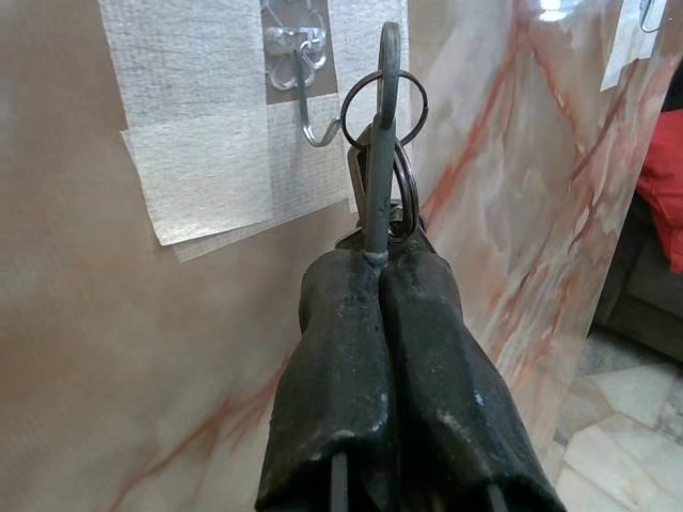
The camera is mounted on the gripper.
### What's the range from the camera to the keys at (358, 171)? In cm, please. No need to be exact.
11 centimetres

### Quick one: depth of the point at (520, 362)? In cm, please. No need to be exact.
37 centimetres

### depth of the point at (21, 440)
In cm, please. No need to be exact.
10 centimetres

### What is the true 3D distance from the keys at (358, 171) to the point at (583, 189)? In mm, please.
289 millimetres

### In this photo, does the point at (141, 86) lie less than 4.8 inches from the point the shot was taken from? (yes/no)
yes

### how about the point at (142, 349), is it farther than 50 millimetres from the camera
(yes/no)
yes

